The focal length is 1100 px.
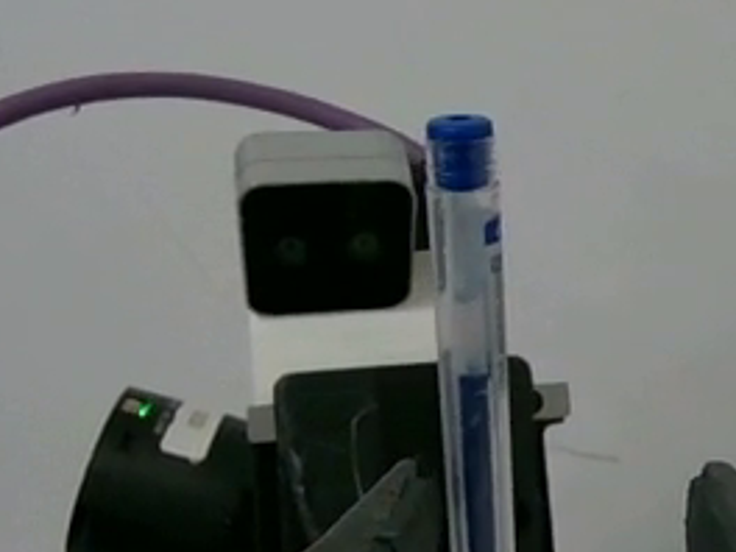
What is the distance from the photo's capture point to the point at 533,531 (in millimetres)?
236

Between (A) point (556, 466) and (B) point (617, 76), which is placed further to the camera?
(A) point (556, 466)

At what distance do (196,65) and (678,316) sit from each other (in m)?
0.397

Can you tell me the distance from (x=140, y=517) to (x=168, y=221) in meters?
0.448

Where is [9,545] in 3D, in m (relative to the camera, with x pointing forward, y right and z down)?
(0.812, -0.244, 0.188)

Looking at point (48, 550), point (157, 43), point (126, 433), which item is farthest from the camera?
point (48, 550)

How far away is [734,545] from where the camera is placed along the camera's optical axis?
4.08 inches

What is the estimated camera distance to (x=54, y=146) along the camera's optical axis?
74.4 cm

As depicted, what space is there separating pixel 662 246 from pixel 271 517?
60.5 centimetres

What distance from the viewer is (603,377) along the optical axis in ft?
2.765

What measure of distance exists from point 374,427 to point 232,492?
9.5cm

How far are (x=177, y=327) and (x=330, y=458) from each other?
0.547 meters

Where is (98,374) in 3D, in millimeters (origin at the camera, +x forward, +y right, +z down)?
(785, -177, 68)

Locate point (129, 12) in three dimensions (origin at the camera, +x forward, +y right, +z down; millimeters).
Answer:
(735, -145, -164)

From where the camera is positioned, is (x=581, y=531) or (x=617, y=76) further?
(x=581, y=531)

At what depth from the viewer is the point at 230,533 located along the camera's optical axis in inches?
12.96

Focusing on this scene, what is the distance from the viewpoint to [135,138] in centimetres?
74.6

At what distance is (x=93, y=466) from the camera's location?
33.2 centimetres

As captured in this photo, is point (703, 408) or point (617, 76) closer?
point (617, 76)

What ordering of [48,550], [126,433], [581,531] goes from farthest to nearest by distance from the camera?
[581,531] > [48,550] > [126,433]

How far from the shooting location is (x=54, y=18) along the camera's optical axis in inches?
28.82

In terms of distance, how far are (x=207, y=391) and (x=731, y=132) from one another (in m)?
0.425

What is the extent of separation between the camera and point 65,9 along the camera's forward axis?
28.79 inches
